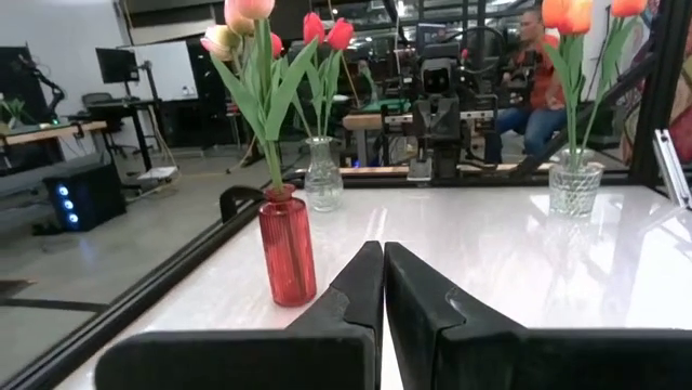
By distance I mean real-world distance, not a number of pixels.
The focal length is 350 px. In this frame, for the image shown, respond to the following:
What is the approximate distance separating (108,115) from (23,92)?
0.66m

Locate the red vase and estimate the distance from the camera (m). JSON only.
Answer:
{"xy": [288, 255], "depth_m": 0.381}

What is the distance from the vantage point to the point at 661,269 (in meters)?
0.41

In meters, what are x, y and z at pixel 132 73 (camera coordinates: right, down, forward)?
(-2.281, -1.313, 3.641)

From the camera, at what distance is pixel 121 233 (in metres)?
2.88

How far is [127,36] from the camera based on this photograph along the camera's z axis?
4955 millimetres

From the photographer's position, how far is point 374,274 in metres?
0.08

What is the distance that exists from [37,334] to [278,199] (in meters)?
2.13

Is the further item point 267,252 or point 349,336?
point 267,252

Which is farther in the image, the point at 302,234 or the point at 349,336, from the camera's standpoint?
the point at 302,234

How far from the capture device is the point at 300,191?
0.81m

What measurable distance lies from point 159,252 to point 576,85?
268.9 centimetres

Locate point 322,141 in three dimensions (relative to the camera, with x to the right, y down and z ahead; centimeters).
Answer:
(-4.8, -10.2, 63.2)

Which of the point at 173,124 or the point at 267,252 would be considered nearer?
the point at 267,252

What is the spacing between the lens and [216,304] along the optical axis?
41.8cm

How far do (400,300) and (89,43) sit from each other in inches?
230.81

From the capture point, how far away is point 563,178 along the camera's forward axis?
54.7 cm

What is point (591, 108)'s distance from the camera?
550 millimetres
